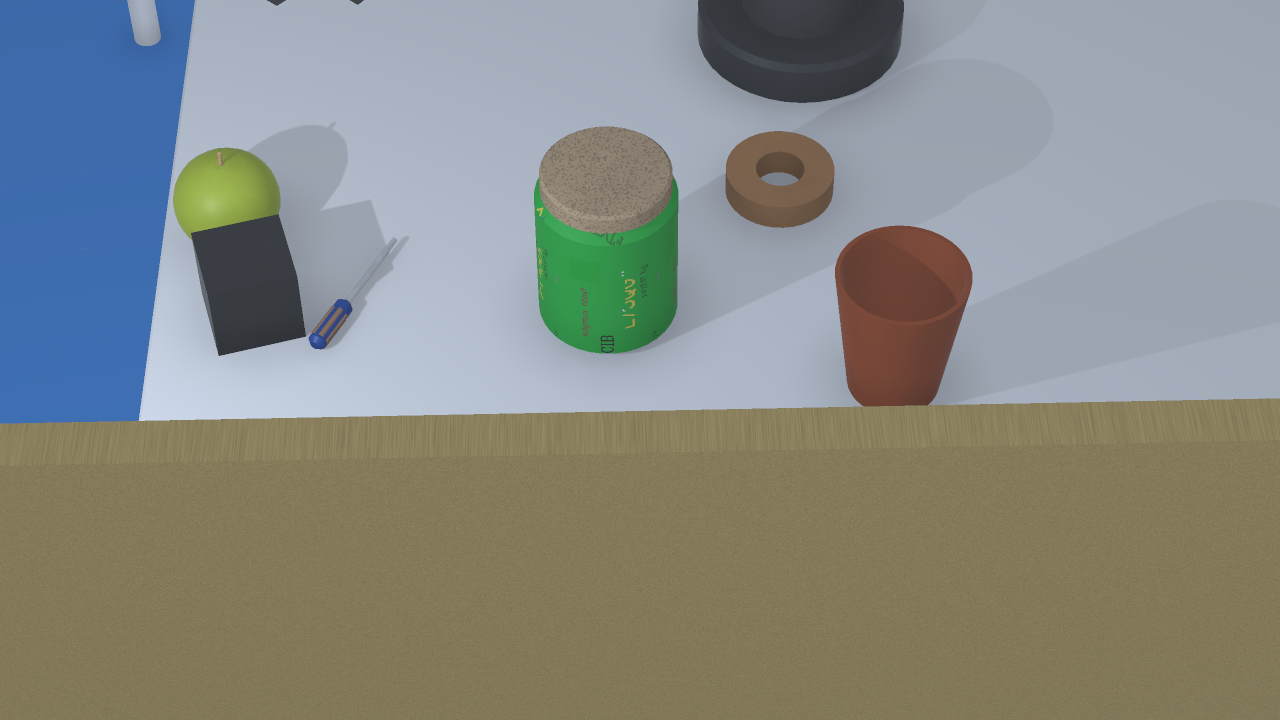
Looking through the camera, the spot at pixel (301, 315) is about 5.5 feet away.
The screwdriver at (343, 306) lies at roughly 5.5 feet from the camera.
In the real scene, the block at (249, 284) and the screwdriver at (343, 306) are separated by 0.2 feet, point to point.
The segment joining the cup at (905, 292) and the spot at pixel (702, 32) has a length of 1.0 feet.
